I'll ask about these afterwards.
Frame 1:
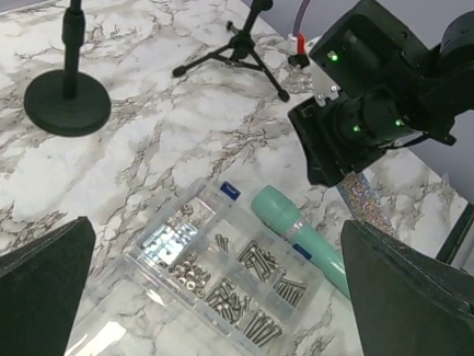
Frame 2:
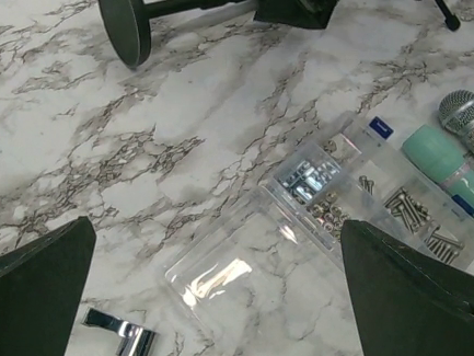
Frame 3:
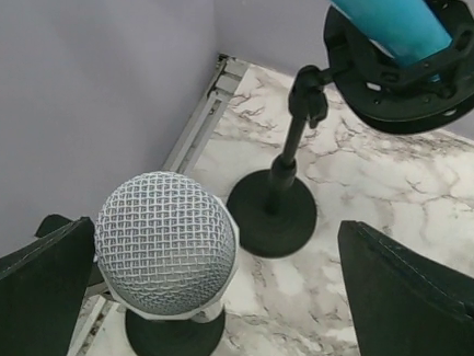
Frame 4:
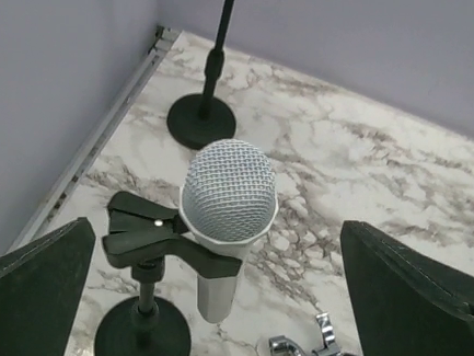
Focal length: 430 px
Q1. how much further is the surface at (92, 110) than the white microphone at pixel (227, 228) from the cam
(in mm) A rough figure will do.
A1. About 459mm further away.

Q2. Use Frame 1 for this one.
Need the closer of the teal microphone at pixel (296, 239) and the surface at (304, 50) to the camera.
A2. The surface at (304, 50), I think.

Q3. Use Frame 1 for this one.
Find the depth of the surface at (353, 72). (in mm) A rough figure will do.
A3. That's 377mm.

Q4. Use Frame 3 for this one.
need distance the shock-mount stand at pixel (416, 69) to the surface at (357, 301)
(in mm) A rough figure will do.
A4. Roughly 145mm in a straight line.

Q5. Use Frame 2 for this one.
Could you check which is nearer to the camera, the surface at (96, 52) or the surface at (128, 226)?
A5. That's the surface at (128, 226).

